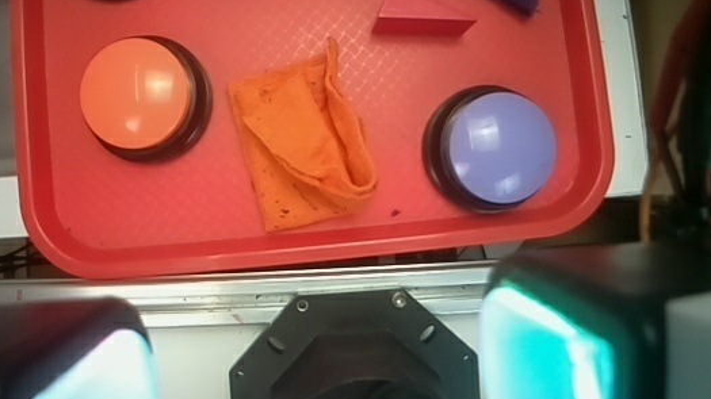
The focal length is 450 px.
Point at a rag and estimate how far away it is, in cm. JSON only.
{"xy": [301, 144], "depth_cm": 28.1}
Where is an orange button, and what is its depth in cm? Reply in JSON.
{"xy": [141, 95], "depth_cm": 27.6}
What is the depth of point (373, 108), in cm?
31.0
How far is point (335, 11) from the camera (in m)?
0.313
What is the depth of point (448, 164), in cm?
28.6
